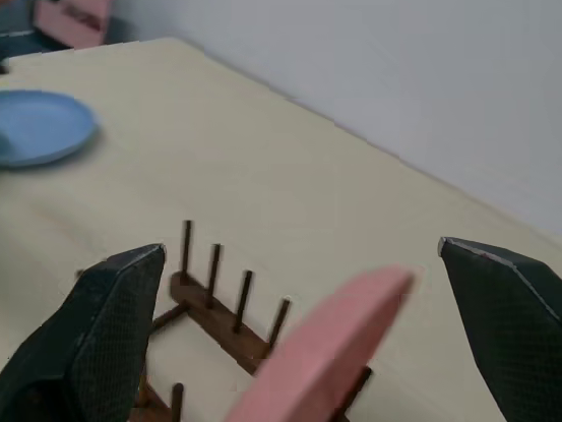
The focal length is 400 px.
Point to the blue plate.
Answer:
[29, 128]

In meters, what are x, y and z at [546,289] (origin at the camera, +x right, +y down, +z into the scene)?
(0.046, 0.014, 0.071)

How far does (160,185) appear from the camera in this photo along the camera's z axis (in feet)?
1.555

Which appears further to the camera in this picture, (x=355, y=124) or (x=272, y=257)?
(x=355, y=124)

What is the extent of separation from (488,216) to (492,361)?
22.31 inches

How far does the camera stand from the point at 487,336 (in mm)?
84

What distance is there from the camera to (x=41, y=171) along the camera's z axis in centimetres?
45.5

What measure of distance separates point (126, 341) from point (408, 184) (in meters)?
0.579

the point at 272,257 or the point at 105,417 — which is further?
the point at 272,257

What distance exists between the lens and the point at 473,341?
0.091 meters

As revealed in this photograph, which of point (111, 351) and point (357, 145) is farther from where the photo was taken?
point (357, 145)

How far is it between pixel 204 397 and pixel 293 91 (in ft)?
2.066

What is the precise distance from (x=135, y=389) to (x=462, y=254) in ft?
0.260

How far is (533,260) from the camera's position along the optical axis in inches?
3.10

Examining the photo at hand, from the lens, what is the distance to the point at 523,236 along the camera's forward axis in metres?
0.563

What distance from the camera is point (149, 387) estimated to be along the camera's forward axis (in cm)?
28.8

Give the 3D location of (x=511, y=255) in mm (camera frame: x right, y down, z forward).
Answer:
(46, 9, 82)

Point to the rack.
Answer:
[219,309]

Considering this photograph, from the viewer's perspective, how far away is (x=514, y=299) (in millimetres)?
75
